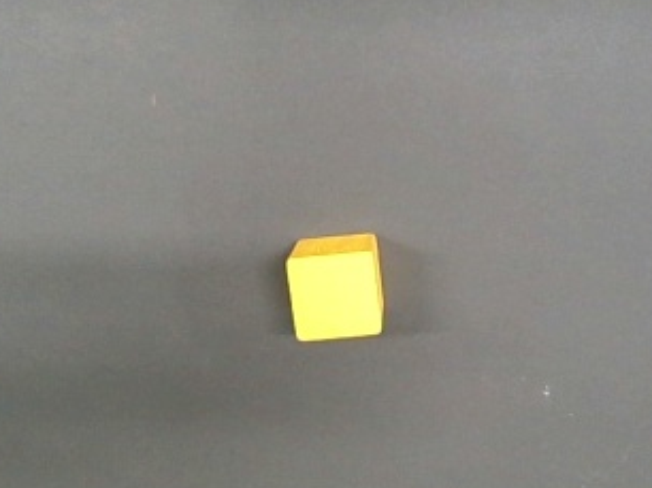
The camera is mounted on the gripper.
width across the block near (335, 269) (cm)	5.3
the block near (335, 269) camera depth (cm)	47.3
